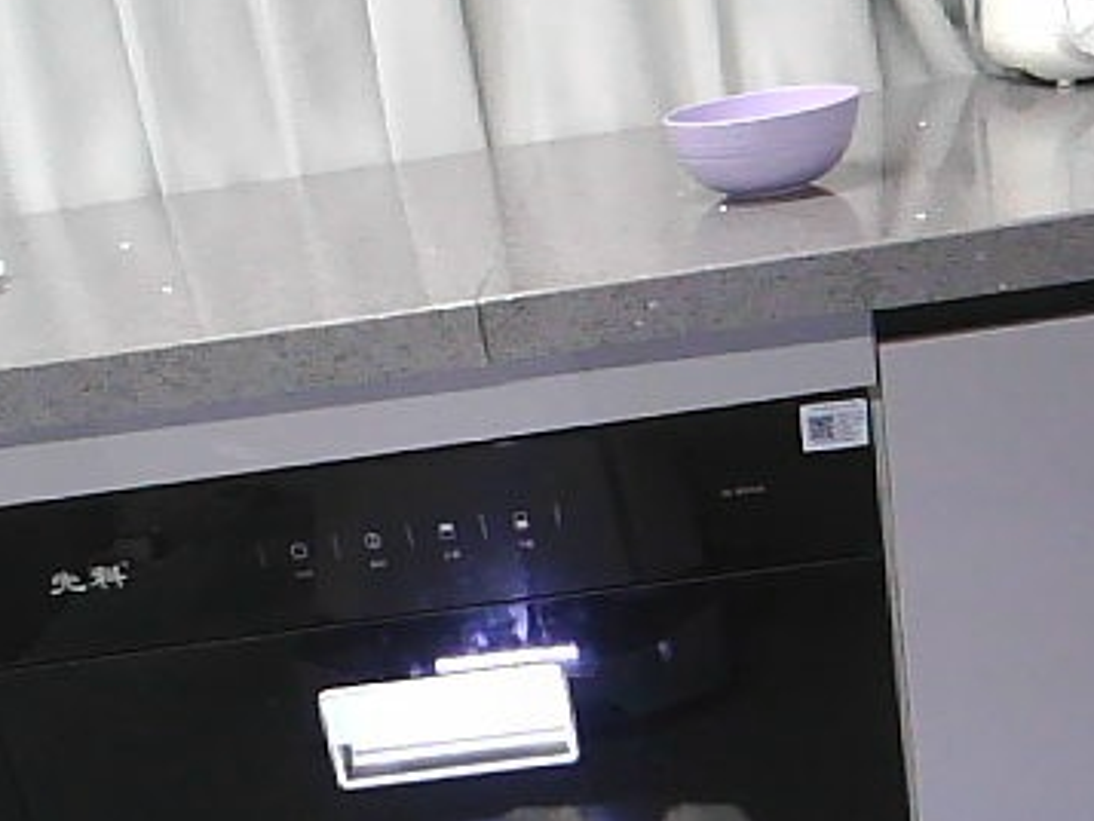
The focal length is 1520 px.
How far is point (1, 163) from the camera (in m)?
1.502
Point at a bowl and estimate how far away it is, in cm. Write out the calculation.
Position in the image: (767, 142)
Endpoints: (680, 159), (854, 125)
Apparent size = sqrt((854 - 680)^2 + (159 - 125)^2) = 177 px
Physical size ≈ 11.5 cm
Distance from the camera = focal length * physical size / apparent size = 1520 * 11.5 / 177 = 98.8 cm
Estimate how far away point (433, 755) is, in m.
1.009
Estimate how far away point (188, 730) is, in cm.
100.4
